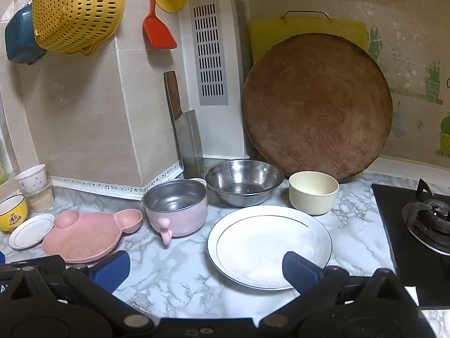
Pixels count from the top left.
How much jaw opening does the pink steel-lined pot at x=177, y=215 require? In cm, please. 11.2 centimetres
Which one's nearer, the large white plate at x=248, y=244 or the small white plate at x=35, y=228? The closer one is the large white plate.
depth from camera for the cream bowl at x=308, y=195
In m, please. I'd estimate 0.434 metres.
